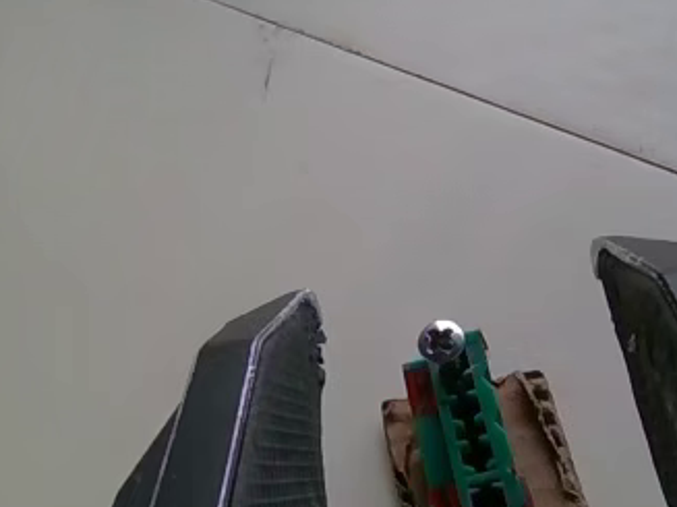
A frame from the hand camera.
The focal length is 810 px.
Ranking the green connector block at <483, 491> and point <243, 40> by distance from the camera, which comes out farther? point <243, 40>
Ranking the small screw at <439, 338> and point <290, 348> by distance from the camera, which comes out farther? small screw at <439, 338>
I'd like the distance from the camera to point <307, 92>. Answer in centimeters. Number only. 17.6
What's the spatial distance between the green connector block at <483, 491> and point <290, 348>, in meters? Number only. 0.038
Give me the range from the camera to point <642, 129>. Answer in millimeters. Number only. 156
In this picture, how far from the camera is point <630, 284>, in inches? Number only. 3.3
